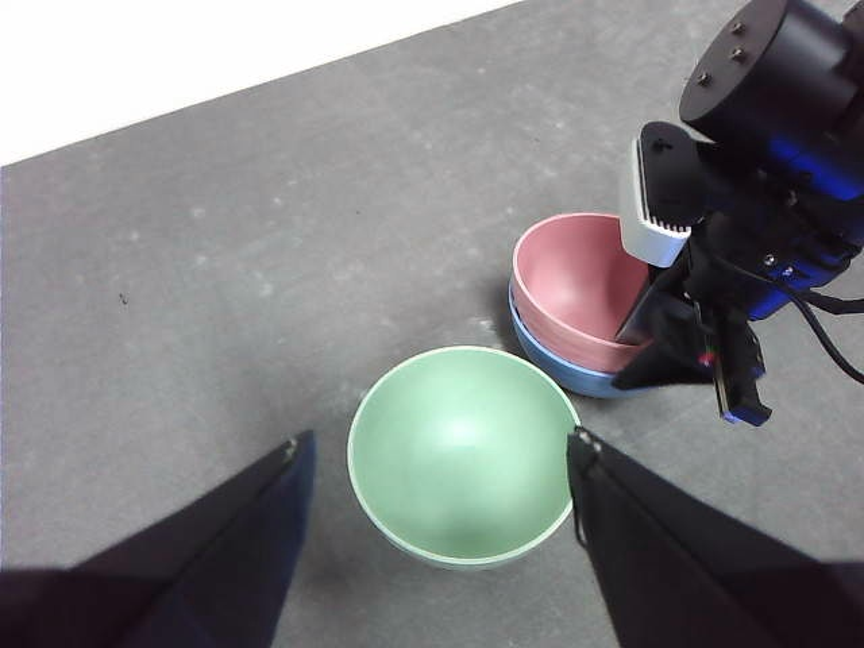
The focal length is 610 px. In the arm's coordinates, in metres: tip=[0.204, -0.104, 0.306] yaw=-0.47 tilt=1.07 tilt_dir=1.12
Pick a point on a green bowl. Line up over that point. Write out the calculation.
Green bowl: pixel (459, 455)
Where the gripper would land: below the picture
Error right in the picture ≈ 0.000 m
Error up in the picture ≈ 0.156 m
Picture right, in the arm's axes = (cos(yaw), sin(yaw)) = (cos(-0.47), sin(-0.47)) = (0.892, -0.453)
Picture up, in the arm's axes = (-sin(yaw), cos(yaw)) = (0.453, 0.892)
Move = error right · picture right + error up · picture up = 0.000 · (0.892, -0.453) + 0.156 · (0.453, 0.892) = (0.071, 0.139) m
Goal = tip + move = (0.204, -0.104) + (0.071, 0.139) = (0.275, 0.035) m
Distance to move = √(0.071² + 0.139²) = 0.156 m
Lined up to begin with (within 0.02 m)? 0.156 ≥ 0.02, so no
